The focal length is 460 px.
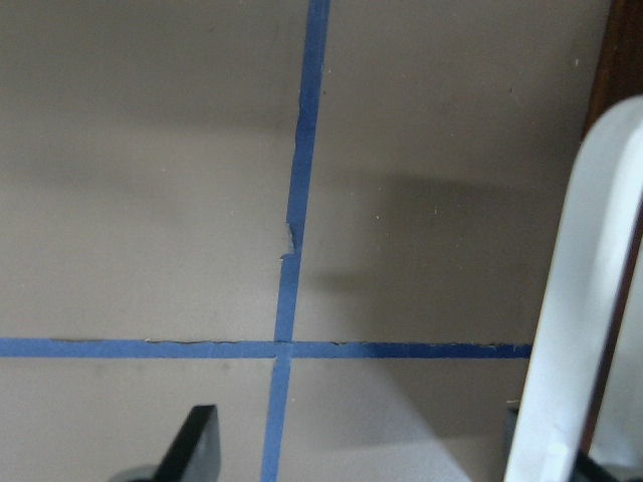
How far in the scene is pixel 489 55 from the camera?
24.2cm

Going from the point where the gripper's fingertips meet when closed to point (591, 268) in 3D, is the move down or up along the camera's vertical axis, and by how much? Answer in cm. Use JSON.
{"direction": "up", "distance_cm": 5.3}

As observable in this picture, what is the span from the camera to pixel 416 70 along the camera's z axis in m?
0.235

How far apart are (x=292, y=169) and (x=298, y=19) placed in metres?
0.069

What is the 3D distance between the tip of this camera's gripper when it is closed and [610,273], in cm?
9.3

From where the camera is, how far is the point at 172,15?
20.3 cm

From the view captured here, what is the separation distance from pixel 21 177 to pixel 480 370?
271mm

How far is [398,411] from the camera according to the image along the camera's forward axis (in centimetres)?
28.5

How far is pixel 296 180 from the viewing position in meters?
0.235

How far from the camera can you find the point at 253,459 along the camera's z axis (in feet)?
0.883

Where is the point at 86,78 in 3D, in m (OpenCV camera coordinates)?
(-0.105, -0.069, 0.202)

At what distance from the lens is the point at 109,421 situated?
24.3 cm

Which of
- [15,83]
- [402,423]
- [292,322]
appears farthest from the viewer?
[402,423]

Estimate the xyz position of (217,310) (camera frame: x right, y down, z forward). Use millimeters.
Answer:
(-57, 38, 242)

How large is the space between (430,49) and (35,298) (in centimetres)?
22.7

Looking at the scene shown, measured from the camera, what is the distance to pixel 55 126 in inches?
8.01

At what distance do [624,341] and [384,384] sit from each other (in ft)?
0.451

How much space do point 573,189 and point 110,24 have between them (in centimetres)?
19.3

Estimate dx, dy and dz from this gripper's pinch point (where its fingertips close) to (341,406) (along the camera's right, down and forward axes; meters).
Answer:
(-0.003, 0.039, 0.115)

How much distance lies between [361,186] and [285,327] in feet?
0.285

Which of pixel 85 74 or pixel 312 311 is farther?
pixel 312 311

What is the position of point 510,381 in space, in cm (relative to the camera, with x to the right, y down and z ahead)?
(11.9, 9.3, 30.0)

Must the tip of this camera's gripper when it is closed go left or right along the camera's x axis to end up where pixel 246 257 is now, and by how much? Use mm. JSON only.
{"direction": "left", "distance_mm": 52}

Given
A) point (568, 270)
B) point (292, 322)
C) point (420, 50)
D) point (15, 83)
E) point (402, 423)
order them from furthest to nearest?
point (402, 423), point (292, 322), point (420, 50), point (15, 83), point (568, 270)

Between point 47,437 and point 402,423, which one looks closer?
point 47,437

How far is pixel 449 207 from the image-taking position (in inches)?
10.18
